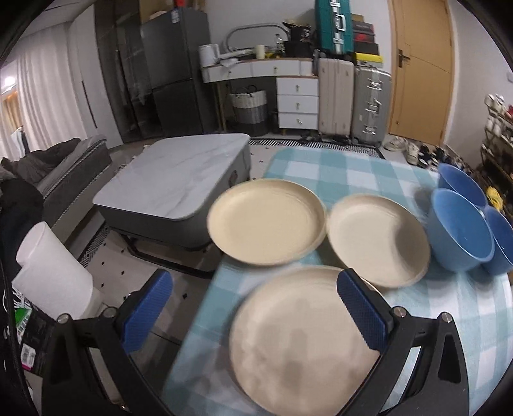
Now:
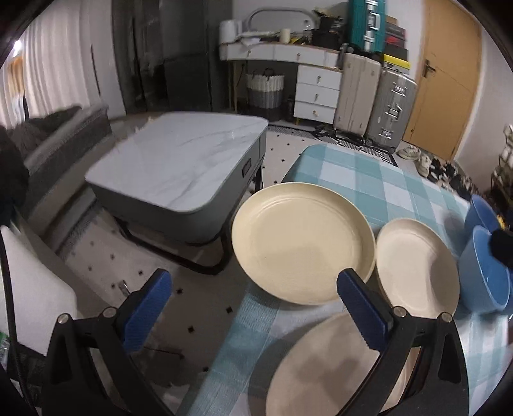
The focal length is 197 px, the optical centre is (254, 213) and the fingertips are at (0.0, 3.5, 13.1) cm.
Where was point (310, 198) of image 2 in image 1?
[271, 190]
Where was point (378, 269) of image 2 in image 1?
[330, 237]
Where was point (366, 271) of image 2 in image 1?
[317, 238]
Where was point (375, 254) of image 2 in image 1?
[327, 225]
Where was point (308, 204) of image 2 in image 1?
[270, 195]
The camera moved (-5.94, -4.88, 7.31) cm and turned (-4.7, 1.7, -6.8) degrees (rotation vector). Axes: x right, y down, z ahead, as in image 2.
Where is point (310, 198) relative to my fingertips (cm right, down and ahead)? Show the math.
In image 1: (271, 190)
Lens distortion: small
Without the rotation = (271, 190) rotated by (4.7, -1.7, 6.8) degrees = (269, 175)
Shift in x = 269 − 310 = -41 px
Pixels from centre = 269 − 254 = 15 px
Depth = (focal length × move right − pixels from centre × move ahead) / shift = (197 × (-5.94) − 15 × 7.31) / (-41) = (-1170.18 − 109.65) / (-41) = -1279.83 / (-41) = 31.2 cm
Right of the camera ≈ 9.0 cm
Down from the camera ≈ -2.3 cm
Offset = (right, down, depth) − fingertips = (9.0, -2.3, 31.2) − (0.0, 3.5, 13.1) = (9.0, -5.8, 18.1) cm
Between the fingers? no
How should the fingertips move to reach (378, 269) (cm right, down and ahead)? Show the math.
In image 1: (330, 237)
Lens distortion: too large to triangulate
Depth by eye ≈ 21.0 cm
Right of the camera ≈ 15.8 cm
Down from the camera ≈ 7.3 cm
Offset = (right, down, depth) − fingertips = (15.8, 7.3, 21.0) − (0.0, 3.5, 13.1) = (15.8, 3.8, 7.9) cm
Between the fingers? no
